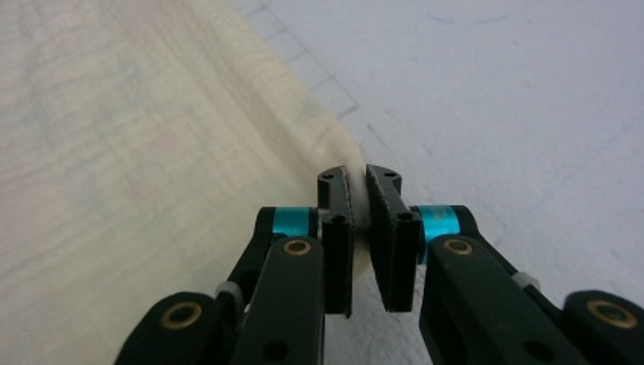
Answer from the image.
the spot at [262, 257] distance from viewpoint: 73 mm
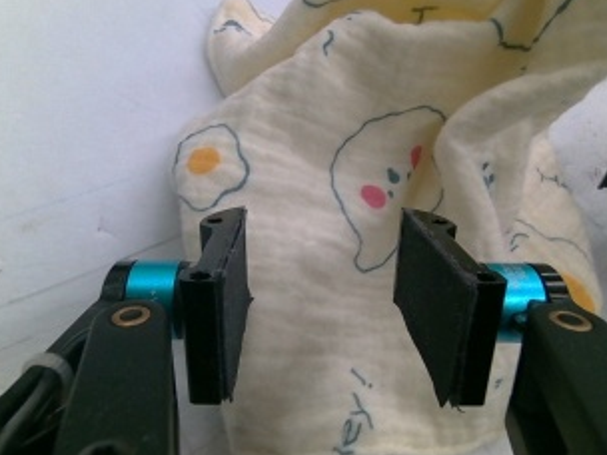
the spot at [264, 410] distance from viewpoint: 96 mm
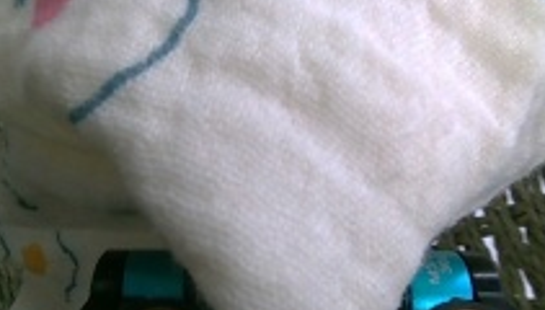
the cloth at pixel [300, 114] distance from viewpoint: 66 mm
